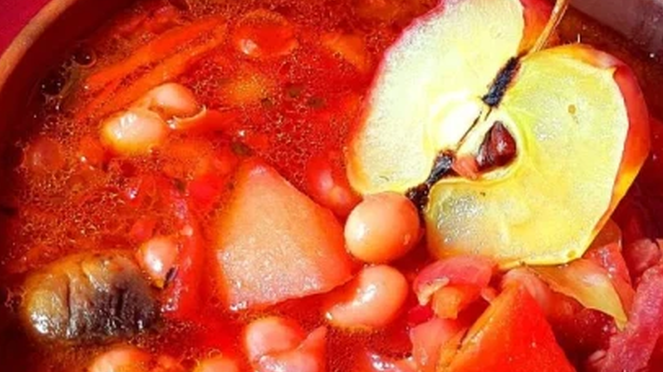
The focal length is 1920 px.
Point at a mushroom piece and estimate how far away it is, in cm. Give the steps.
Pixel: (88, 299)
Edge pixels: (22, 304), (154, 296)
Size in pixels = √((154 − 22)² + (304 − 296)²) = 132 px
Actual size ≈ 2.0 cm
Distance from the camera = focal length × actual size ÷ size in pixels = 1920 × 2.0 ÷ 132 = 29.1 cm
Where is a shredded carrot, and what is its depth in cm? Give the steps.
Pixel: (151, 77)
Edge pixels: (79, 116), (226, 33)
Size in pixels = √((226 − 79)² + (116 − 33)²) = 169 px
Actual size ≈ 2.8 cm
Distance from the camera = focal length × actual size ÷ size in pixels = 1920 × 2.8 ÷ 169 = 31.8 cm
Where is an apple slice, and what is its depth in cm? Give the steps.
Pixel: (502, 128)
Edge pixels: (394, 46), (613, 209)
Size in pixels = √((613 − 394)² + (209 − 46)²) = 273 px
Actual size ≈ 4.4 cm
Distance from the camera = focal length × actual size ÷ size in pixels = 1920 × 4.4 ÷ 273 = 30.9 cm
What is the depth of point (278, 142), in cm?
32.0
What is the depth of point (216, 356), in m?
0.297
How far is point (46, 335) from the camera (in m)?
0.289
